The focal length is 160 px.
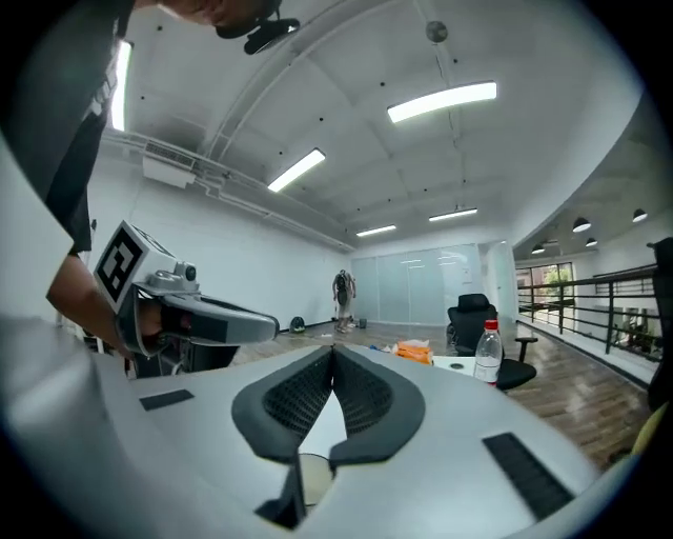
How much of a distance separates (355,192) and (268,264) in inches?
122.05

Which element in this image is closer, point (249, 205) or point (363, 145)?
point (363, 145)

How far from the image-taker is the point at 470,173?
286.5cm

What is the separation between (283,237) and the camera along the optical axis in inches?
168.67

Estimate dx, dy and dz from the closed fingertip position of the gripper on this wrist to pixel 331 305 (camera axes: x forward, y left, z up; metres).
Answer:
(5.488, 0.079, -1.350)

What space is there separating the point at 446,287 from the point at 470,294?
136.83 inches

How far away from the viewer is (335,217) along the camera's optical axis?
18.109ft

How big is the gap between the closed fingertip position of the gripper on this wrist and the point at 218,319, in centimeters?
9.1

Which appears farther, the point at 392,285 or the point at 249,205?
the point at 392,285

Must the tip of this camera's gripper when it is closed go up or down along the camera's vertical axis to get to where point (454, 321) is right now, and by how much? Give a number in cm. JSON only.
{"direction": "down", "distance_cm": 47.7}

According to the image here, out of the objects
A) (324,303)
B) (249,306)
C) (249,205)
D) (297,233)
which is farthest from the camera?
(324,303)

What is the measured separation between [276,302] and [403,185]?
181.23 inches

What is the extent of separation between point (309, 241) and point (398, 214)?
125.45 inches

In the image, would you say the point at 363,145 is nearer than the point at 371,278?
Yes

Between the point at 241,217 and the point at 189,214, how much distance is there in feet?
3.80

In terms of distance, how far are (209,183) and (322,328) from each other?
14.841 feet

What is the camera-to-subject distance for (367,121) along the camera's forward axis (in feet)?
6.92

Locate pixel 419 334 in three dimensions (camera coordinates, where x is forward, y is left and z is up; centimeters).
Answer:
(361.5, -217.2, -173.1)

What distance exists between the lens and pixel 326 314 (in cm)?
535.7

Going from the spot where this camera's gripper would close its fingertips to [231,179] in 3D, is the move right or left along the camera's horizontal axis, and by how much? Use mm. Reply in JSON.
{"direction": "left", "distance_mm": 1897}

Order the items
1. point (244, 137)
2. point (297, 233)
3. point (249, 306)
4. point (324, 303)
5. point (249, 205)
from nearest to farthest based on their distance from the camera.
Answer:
point (244, 137) → point (249, 205) → point (249, 306) → point (297, 233) → point (324, 303)

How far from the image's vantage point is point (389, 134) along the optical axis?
2.33m

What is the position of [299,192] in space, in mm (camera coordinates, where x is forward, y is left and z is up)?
(4177, 982, 2093)

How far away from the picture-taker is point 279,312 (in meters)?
4.00

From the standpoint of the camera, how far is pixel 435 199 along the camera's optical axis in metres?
4.11

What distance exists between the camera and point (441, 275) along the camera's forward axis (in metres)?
4.36

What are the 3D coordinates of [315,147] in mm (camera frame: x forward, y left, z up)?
(1854, 245, 1605)
